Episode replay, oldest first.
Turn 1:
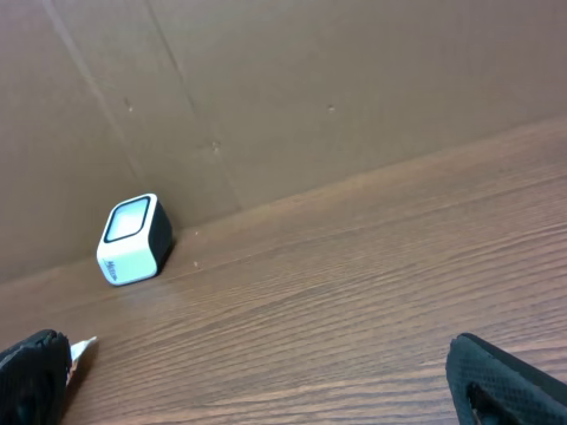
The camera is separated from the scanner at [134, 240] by 0.546m.
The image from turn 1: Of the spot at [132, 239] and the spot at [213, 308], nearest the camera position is the spot at [213, 308].
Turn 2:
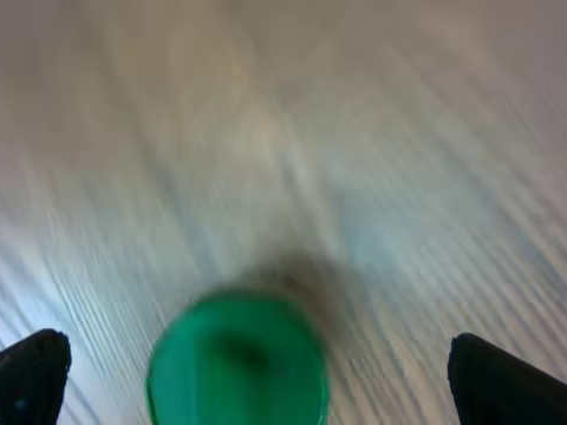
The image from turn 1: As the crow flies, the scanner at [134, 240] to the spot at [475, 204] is 0.449m.
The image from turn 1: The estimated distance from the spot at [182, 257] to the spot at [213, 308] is 0.164m.
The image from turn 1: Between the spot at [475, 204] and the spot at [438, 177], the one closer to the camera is the spot at [475, 204].
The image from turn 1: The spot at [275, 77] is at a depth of 0.559m.
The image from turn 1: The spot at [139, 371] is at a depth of 0.388m.
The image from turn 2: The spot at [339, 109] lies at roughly 0.226m from the camera.
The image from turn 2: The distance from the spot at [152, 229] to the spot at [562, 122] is 0.244m.
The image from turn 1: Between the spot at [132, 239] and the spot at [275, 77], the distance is 0.315m.
